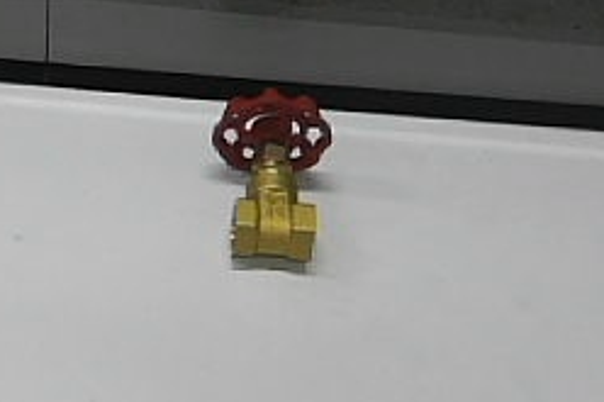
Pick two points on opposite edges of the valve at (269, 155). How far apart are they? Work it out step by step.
Actual span ≈ 7.3 cm
Edge pixels: (262, 254), (275, 91)
Span in pixels = √((275 - 262)² + (254 - 91)²) = 164 px
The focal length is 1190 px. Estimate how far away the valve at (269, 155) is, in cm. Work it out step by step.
Distance = focal length × actual span / span in pixels = 1190 × 7.3 / 164 = 53.0 cm
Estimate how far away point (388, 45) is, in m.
0.573
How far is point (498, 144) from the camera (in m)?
0.583
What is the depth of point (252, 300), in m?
0.487
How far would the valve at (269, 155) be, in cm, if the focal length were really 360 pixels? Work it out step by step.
Distance = focal length × actual span / span in pixels = 360 × 7.3 / 164 = 16.0 cm
